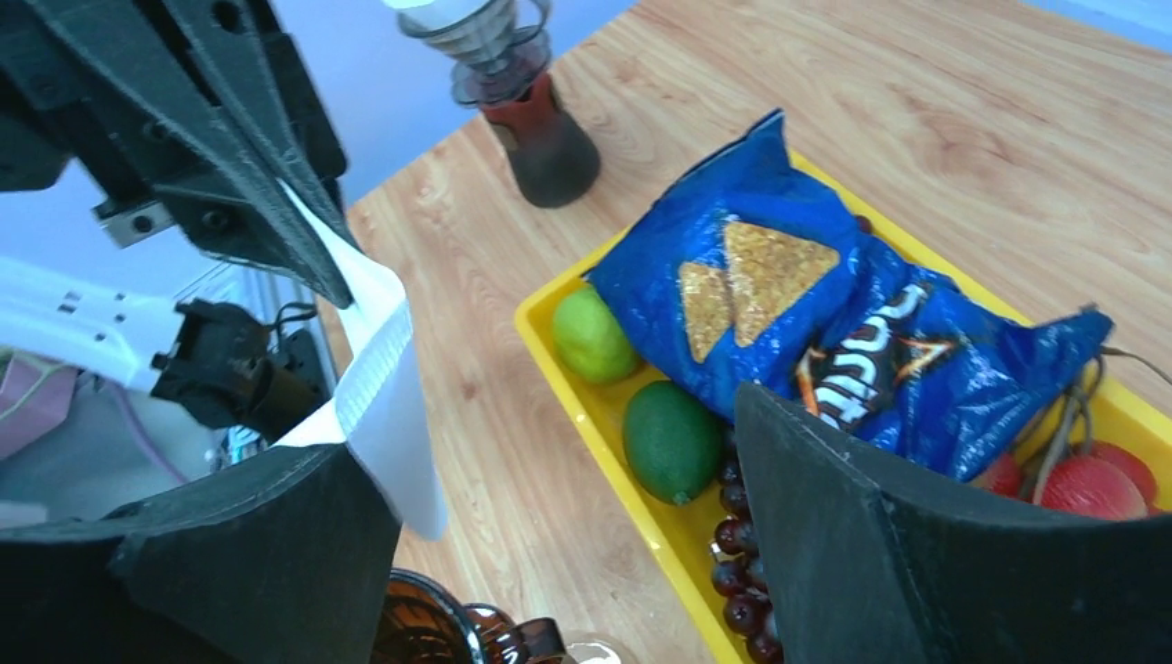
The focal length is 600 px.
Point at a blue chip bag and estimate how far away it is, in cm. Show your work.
Position in the image: (755, 293)
Edges: (655, 203), (1018, 431)
Apparent size = √((1018 − 655)² + (431 − 203)²) = 429 px
Actual size ≈ 23.7 cm
Distance = focal length × actual size ÷ apparent size = 600 × 23.7 ÷ 429 = 33.1 cm
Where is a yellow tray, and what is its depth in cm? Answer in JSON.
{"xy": [1133, 425], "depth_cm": 28.5}
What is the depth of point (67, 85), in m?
0.160
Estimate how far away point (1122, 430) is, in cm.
29.1
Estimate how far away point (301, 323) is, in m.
0.643
